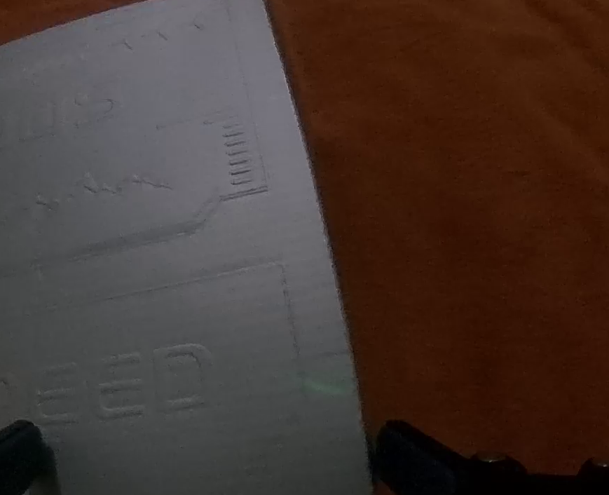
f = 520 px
The estimated depth of the surface at [488, 329] from the camera is 30.1 cm.
As the crow flies, the surface at [395, 125] to the surface at [488, 329] is 16.1 cm.
The camera sees the surface at [395, 125] at a depth of 37.6 cm.
